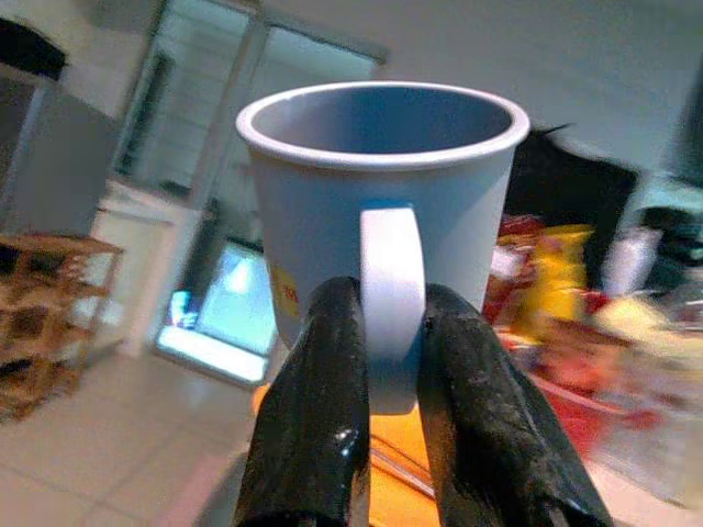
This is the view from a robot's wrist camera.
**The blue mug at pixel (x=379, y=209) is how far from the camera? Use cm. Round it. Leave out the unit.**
10

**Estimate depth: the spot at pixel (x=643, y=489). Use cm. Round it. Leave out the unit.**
50

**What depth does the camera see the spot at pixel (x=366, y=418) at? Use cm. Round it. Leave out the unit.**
6

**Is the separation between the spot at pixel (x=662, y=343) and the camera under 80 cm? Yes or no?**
yes

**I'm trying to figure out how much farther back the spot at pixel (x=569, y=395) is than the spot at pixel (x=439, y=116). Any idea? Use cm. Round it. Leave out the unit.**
31

